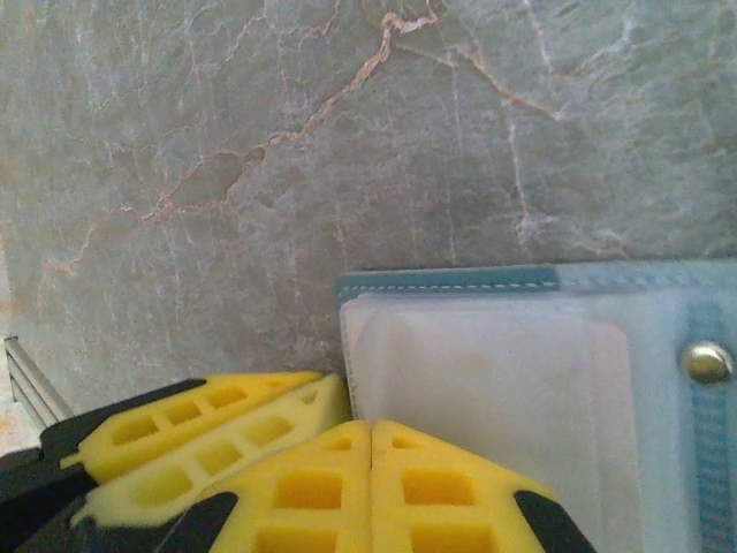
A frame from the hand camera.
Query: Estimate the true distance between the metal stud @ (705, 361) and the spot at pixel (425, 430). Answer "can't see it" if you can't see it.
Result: In the real scene, the metal stud @ (705, 361) and the spot at pixel (425, 430) are separated by 0.054 metres, point to point.
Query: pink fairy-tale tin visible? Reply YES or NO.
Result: NO
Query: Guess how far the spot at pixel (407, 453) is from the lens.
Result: The z-distance from the camera to the spot at pixel (407, 453) is 0.075 metres.
